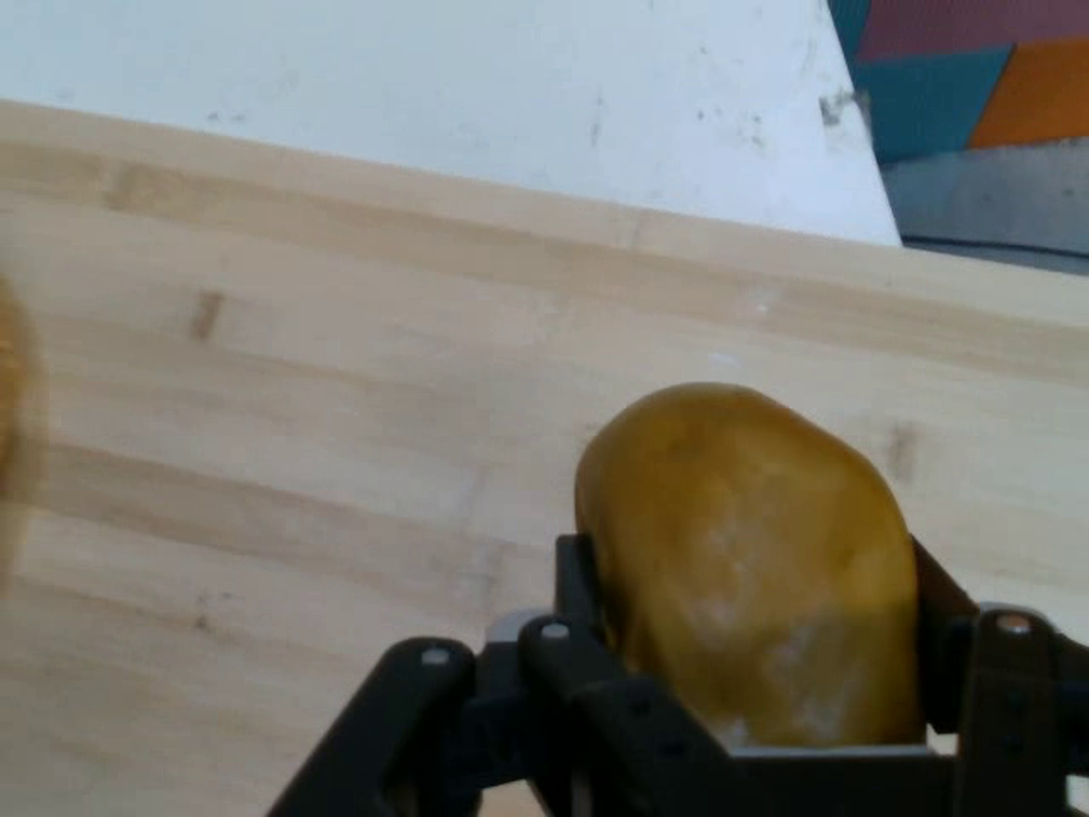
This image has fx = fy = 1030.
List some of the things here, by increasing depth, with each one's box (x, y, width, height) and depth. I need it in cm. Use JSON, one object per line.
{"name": "wooden board", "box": [0, 104, 1089, 713], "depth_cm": 36.0}
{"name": "colorful foam mat", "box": [829, 0, 260, 162], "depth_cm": 91.5}

